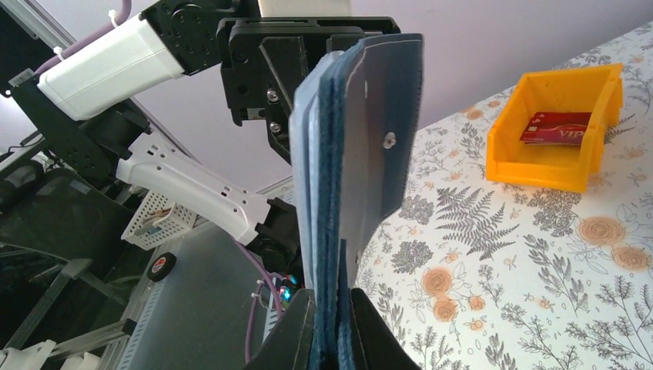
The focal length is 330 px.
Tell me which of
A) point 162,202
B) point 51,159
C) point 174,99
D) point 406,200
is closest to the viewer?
point 406,200

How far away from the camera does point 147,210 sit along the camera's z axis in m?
1.025

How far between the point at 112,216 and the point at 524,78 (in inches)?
86.84

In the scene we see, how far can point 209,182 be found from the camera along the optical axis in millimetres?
443

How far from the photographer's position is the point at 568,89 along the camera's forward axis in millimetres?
476

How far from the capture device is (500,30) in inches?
23.66

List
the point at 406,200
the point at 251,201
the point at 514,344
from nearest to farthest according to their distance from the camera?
the point at 514,344
the point at 251,201
the point at 406,200

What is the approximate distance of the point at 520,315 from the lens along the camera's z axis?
14.26 inches

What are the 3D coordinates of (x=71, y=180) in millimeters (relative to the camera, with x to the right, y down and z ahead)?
(-1487, -42, 1895)

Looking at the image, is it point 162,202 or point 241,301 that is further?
point 162,202

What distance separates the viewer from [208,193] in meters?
0.437

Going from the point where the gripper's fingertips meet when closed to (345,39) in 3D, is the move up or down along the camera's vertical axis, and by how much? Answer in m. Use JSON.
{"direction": "up", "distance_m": 0.107}

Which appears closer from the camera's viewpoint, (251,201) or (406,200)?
(251,201)

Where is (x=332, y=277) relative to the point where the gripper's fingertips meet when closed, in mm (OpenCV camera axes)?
(-1, -13, -18)

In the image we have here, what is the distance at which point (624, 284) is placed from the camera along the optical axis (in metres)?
0.332

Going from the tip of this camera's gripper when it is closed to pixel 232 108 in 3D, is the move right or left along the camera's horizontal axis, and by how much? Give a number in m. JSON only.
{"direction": "left", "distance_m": 0.060}

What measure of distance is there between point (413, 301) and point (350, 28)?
0.370 meters

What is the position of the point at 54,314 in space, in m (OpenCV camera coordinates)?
(-2.190, 1.014, 2.618)

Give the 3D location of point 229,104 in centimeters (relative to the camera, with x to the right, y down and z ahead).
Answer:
(-5.9, -5.0, 19.8)

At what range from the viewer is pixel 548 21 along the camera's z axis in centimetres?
59.2

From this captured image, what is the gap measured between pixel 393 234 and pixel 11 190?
2.026 metres

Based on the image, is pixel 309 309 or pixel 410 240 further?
pixel 410 240

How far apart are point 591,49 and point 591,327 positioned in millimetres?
555

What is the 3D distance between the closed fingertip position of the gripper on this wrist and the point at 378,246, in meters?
0.451

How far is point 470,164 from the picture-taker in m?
0.551

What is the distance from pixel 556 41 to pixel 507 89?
122mm

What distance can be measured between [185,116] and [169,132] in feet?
0.215
